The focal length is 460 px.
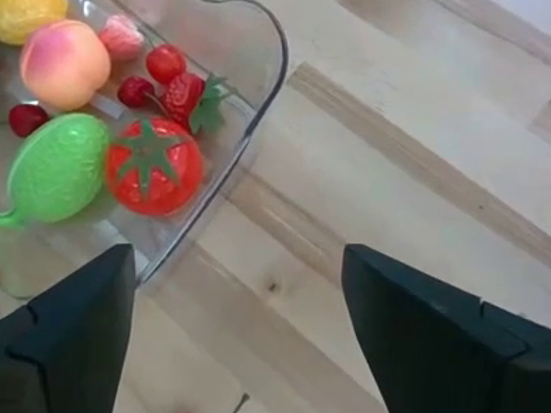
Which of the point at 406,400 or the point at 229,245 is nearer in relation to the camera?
the point at 406,400

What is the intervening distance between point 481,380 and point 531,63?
28.2 centimetres

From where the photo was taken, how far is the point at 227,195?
0.935 ft

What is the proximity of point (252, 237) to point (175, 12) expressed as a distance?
0.160 meters

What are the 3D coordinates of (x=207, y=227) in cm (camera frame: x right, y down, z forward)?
(-4.2, 1.2, 28.2)

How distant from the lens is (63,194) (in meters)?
0.244

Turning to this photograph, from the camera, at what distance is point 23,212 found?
0.250 m

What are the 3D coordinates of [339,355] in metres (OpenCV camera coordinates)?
(0.035, 0.083, 0.272)

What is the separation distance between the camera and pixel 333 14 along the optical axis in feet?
0.990

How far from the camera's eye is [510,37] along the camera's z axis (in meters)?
0.299

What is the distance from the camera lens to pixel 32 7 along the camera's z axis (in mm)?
258

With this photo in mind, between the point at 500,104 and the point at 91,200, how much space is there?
0.816ft

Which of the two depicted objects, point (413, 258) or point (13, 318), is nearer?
point (13, 318)

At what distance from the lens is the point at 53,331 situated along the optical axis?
2.44 inches

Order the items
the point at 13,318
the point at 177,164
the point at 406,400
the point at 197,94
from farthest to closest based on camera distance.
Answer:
the point at 197,94 > the point at 177,164 > the point at 406,400 > the point at 13,318

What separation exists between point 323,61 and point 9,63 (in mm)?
215

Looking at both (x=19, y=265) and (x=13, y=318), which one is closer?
(x=13, y=318)

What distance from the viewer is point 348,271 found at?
10.9 cm

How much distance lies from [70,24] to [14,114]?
2.59 inches

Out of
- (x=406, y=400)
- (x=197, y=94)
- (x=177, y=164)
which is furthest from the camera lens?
(x=197, y=94)

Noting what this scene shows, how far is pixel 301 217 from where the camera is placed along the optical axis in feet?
0.929

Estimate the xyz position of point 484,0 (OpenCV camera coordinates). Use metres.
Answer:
(0.129, -0.128, 0.303)

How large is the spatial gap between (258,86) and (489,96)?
138mm
